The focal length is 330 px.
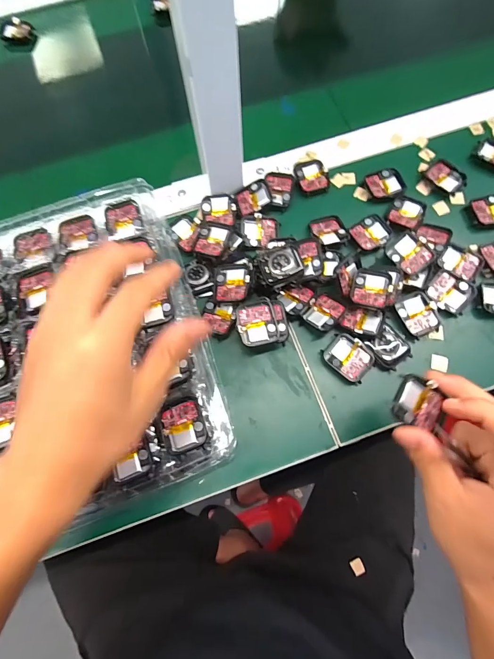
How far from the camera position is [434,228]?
37.3 centimetres

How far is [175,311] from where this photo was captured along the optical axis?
0.31 metres

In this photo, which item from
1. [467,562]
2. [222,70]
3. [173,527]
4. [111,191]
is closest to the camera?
[467,562]

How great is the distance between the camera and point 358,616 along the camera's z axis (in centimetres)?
39.2

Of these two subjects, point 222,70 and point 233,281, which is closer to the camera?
point 222,70

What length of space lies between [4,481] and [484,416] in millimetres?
286

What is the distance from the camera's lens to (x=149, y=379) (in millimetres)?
203

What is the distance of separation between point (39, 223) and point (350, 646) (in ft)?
1.77

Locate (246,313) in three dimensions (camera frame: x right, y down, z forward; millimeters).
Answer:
(0, -15, 328)

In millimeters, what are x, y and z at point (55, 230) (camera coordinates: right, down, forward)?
(-201, -105, 353)

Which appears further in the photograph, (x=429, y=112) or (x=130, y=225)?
(x=429, y=112)

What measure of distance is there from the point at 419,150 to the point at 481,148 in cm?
7.1

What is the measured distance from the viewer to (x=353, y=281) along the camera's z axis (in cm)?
34.7

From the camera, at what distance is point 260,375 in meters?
0.34

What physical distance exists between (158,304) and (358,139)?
0.33 metres

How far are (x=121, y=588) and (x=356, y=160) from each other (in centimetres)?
70.9

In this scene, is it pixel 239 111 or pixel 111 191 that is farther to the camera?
pixel 111 191

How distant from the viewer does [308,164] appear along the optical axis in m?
0.40

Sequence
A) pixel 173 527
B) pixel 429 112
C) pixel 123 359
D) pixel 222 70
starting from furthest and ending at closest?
pixel 173 527, pixel 429 112, pixel 222 70, pixel 123 359

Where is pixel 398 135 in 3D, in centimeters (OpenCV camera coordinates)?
(19.1, -24.4, 42.3)

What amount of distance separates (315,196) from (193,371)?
25.3 centimetres

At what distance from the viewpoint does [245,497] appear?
88.9cm

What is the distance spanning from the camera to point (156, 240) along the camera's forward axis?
0.35m
